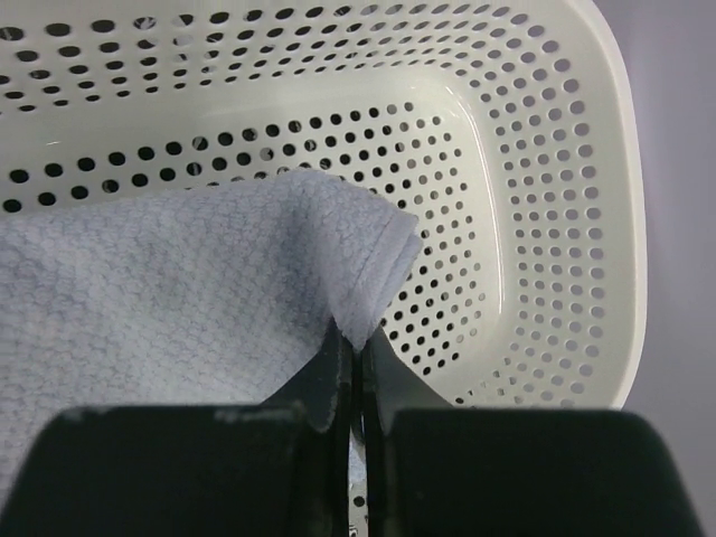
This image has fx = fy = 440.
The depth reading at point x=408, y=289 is 262 millimetres.
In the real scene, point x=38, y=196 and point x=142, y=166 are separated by 41 millimetres, point to point.
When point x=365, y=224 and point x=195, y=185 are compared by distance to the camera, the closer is point x=365, y=224.
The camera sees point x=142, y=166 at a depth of 189 millimetres.
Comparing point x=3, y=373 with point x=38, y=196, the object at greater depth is point x=38, y=196.
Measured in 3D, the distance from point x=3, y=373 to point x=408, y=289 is 190 millimetres.
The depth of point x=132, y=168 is 188 millimetres.
